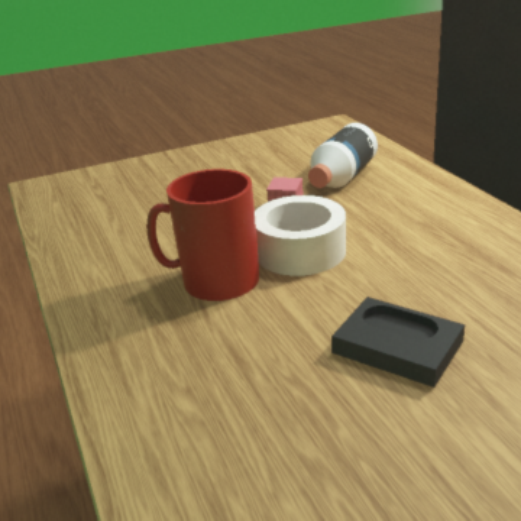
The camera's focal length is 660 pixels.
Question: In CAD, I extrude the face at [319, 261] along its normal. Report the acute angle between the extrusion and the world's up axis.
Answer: About 90 deg.

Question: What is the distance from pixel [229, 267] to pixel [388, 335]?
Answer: About 186 millimeters.

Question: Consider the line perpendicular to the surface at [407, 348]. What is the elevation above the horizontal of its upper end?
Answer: About 90 deg.

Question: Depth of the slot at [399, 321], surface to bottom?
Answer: About 10 millimeters.

